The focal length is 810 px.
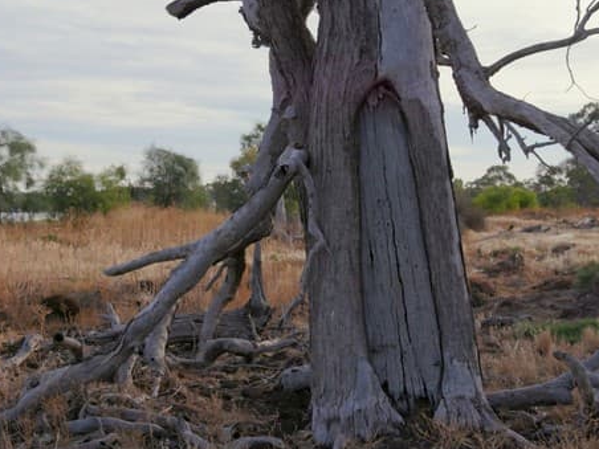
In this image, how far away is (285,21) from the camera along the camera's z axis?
531 cm

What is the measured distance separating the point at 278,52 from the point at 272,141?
85cm

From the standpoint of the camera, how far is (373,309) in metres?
5.16

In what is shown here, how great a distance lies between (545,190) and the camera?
54.3 m

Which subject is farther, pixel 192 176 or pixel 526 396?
pixel 192 176

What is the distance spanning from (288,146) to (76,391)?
233 cm

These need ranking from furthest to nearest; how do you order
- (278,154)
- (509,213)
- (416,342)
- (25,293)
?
1. (509,213)
2. (25,293)
3. (278,154)
4. (416,342)

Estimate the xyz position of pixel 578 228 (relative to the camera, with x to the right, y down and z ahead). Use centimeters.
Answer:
(962, 14, 2794)

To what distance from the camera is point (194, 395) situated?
6.24 metres

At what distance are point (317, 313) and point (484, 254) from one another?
1475 cm

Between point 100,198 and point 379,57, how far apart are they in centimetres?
2314

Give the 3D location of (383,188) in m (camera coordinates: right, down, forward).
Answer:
(0.53, -0.23, 5.14)

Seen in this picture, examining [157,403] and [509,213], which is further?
[509,213]

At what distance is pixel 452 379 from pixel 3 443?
9.15 feet

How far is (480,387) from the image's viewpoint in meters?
5.01

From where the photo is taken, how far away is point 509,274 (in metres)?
15.6

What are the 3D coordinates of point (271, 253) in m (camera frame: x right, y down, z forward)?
(-0.61, 0.63, 17.43)

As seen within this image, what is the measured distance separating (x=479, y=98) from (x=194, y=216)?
15855 millimetres

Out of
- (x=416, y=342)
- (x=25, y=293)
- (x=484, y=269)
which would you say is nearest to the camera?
(x=416, y=342)

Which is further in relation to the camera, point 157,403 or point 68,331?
point 68,331

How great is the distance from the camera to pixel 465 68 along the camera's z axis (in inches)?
217

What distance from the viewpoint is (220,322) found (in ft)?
28.0

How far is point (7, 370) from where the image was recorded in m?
6.81
